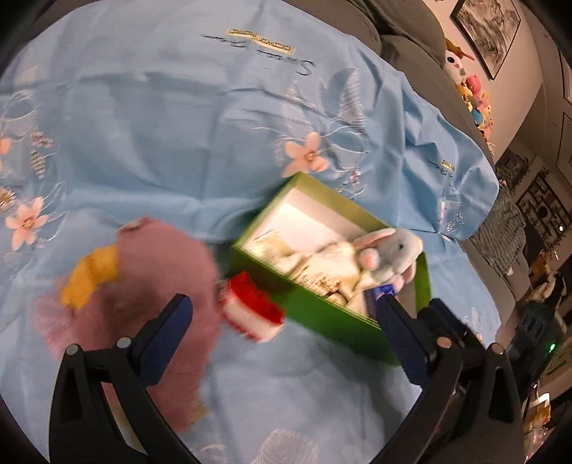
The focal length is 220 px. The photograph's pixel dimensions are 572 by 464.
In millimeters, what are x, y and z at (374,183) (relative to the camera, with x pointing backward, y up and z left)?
(-428, 104, -184)

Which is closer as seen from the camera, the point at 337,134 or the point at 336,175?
the point at 337,134

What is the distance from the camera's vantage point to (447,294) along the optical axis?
42.3 cm

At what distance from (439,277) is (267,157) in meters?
0.50

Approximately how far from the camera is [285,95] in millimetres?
272

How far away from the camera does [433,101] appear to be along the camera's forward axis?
19.85 inches

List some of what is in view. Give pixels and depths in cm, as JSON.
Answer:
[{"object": "blue sheet", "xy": [179, 136], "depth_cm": 25.5}, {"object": "green box", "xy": [322, 311], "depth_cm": 21.7}]

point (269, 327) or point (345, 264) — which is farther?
point (345, 264)

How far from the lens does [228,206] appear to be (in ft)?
1.13

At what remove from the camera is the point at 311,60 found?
0.26 m

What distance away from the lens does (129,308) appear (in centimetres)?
13.2

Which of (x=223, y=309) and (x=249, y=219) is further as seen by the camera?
(x=249, y=219)

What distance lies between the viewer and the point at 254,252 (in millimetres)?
270

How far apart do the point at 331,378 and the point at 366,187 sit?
36.5 centimetres

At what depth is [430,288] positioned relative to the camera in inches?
11.05

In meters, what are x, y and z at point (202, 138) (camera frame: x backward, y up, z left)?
(-0.268, 0.131, 0.116)

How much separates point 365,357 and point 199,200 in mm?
340

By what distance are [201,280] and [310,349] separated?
14.8 cm
